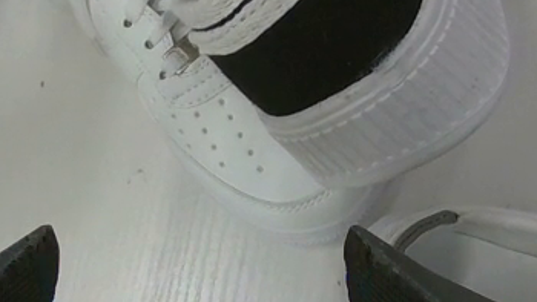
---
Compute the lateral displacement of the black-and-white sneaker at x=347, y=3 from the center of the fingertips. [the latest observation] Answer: right 0.038 metres
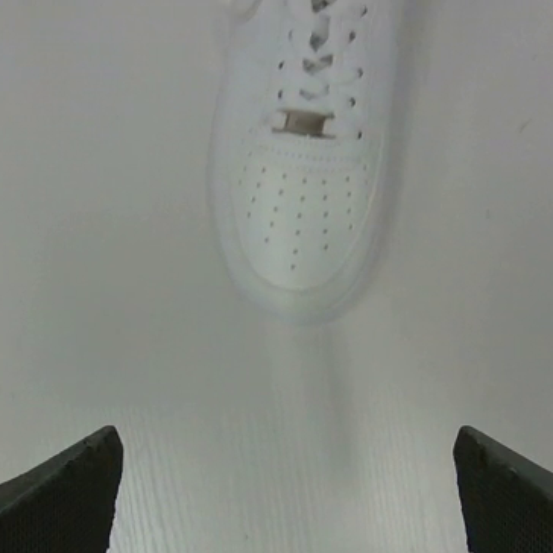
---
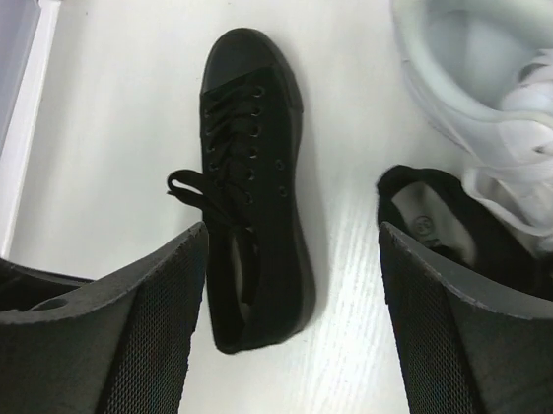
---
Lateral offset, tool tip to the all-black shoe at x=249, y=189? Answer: left 0.030 metres
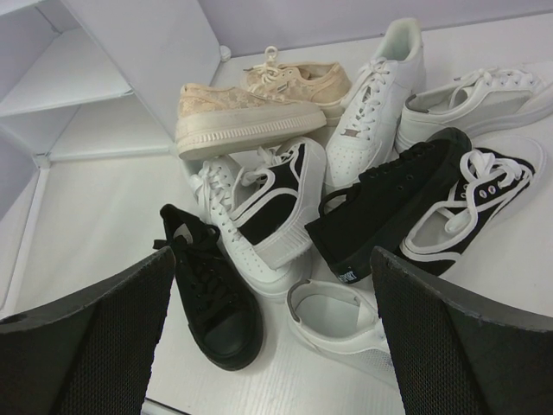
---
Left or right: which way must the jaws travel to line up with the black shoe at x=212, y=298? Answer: left
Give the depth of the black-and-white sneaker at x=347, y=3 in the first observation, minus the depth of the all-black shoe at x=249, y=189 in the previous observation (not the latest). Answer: -0.120 metres
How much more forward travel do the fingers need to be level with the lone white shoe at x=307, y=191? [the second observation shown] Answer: approx. 0.159 metres
